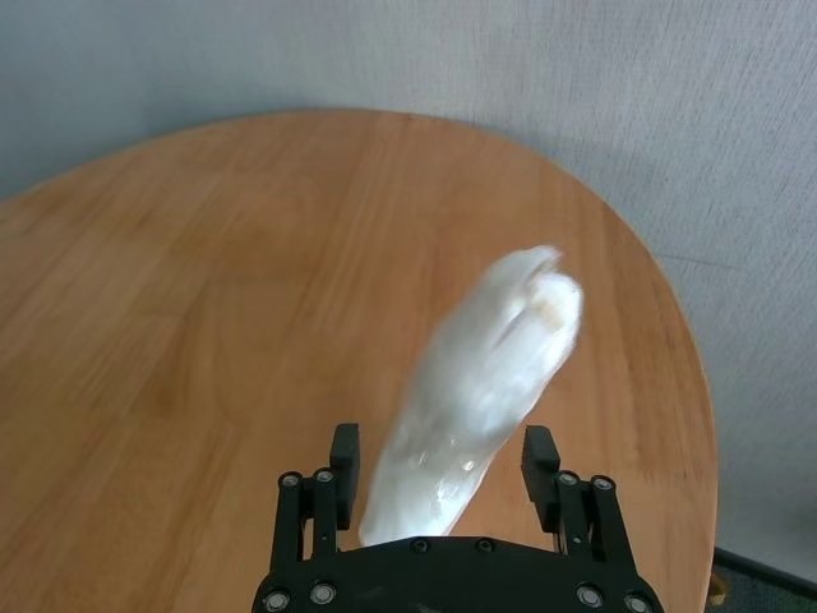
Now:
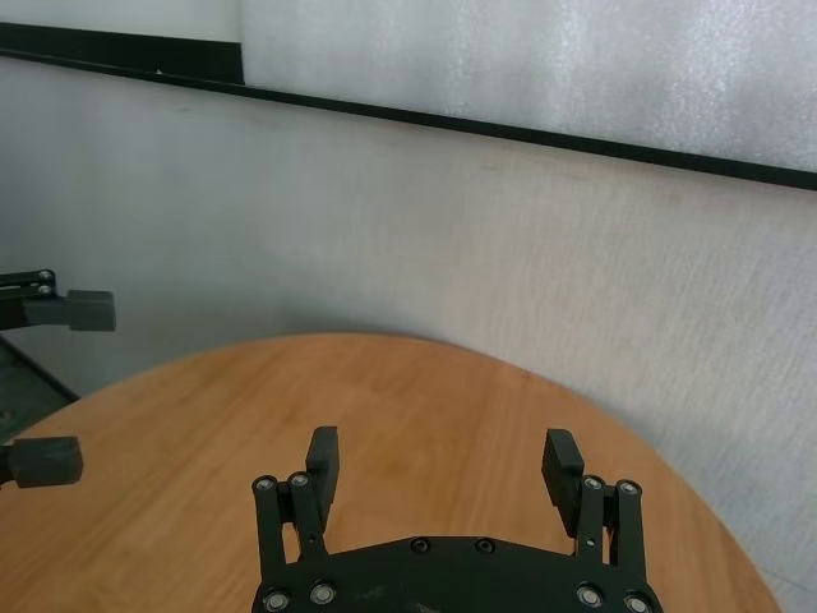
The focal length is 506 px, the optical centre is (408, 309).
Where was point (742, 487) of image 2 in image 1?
[641, 176]
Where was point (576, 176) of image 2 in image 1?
out of view
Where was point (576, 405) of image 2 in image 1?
[459, 133]
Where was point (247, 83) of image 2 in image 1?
out of view
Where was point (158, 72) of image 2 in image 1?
out of view
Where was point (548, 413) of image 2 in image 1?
[428, 148]
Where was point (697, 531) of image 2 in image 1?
[580, 217]
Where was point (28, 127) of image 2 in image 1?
out of view
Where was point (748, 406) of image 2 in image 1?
[634, 77]
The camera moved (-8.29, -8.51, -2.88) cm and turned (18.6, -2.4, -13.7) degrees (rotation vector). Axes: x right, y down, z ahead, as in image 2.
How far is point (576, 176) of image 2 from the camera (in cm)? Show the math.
Same point in image 1: out of view, so can't triangulate
Depth ~ 43.8 cm
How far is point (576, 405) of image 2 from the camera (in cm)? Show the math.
Same point in image 1: (459, 133)
Lens distortion: small
With the camera's turn undone = (459, 133) rotated by (-18.6, 2.4, 13.7) degrees = (497, 320)
Disparity in y = 320 - 405 = -85 px
Pixels from centre = 320 - 309 = 11 px
Depth = (focal length * move down - pixels from centre * move ahead) / disparity = (506 * (-8.51) - 11 * (-2.88)) / (-85) = (-4306.06 - (-31.68)) / (-85) = -4274.38 / (-85) = 50.3 cm
